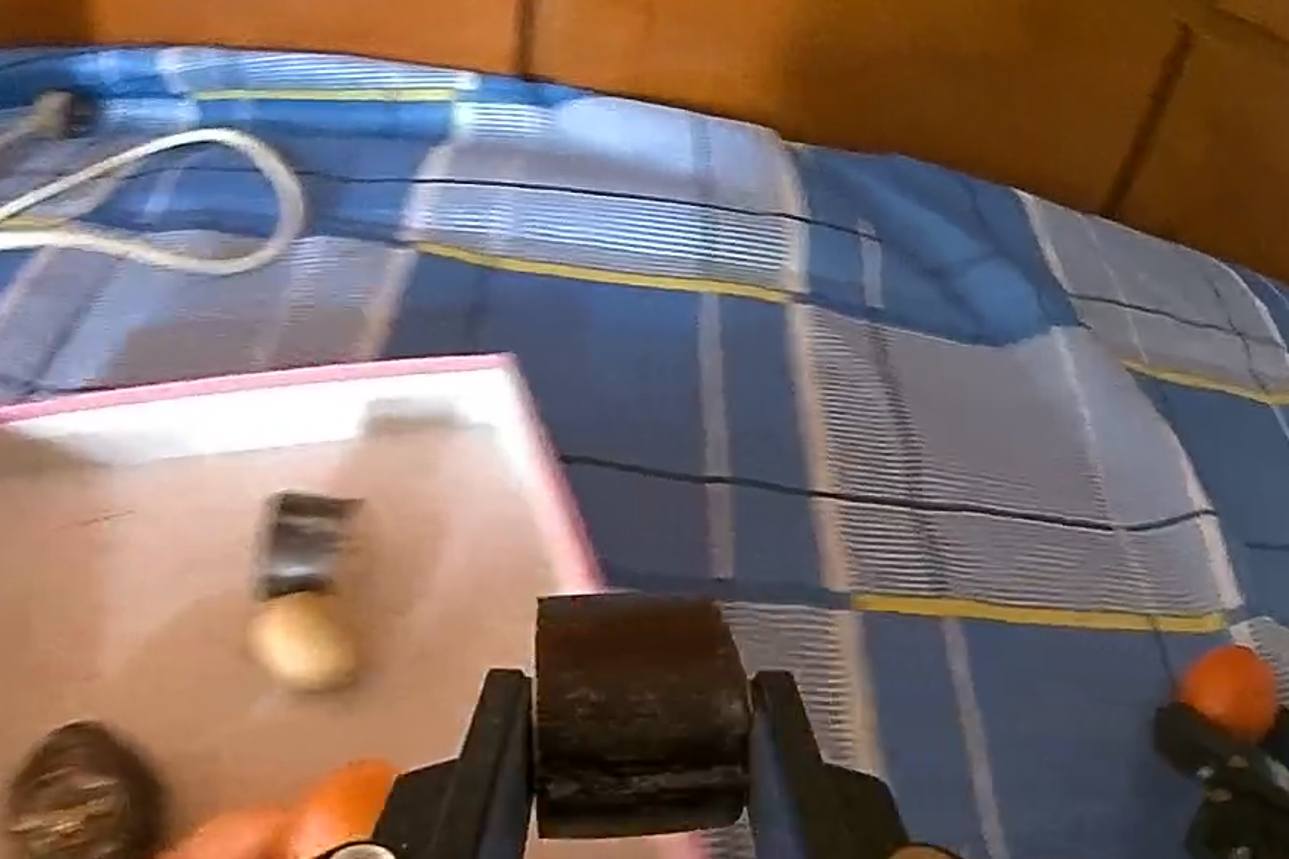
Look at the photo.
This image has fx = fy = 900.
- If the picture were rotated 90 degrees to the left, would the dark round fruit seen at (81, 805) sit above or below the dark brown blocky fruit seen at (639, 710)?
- Below
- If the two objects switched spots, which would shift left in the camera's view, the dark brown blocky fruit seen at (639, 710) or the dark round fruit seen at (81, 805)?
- The dark brown blocky fruit
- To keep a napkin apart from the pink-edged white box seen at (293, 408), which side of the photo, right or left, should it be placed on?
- Right
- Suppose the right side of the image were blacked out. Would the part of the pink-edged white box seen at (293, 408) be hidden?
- No
